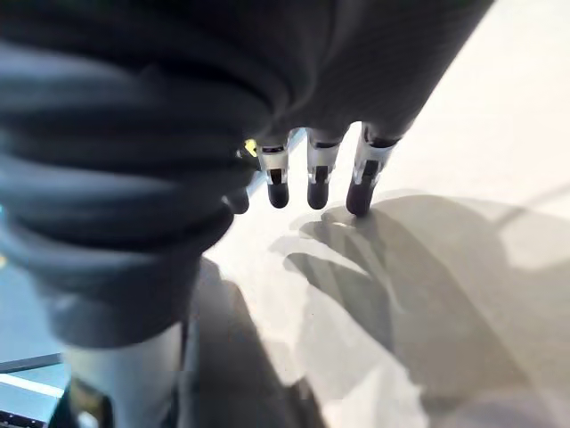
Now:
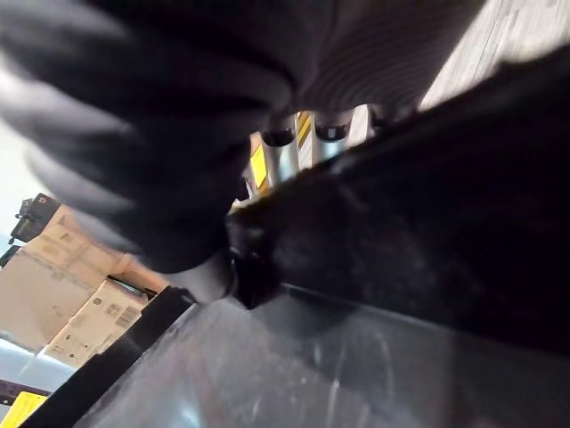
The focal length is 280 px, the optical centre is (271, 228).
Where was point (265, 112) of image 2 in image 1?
on the gripper
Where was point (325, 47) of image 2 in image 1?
on the gripper
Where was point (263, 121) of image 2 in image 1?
on the gripper
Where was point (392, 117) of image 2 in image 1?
on the gripper
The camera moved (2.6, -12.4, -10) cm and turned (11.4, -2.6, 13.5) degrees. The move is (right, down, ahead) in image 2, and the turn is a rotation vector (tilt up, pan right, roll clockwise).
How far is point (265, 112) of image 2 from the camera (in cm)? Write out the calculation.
Same point in image 1: it moves with the camera, so can't triangulate
Depth by eye: about 6.5 cm
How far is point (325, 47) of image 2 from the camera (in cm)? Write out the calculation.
Same point in image 1: it moves with the camera, so can't triangulate
Depth by eye: about 6.0 cm
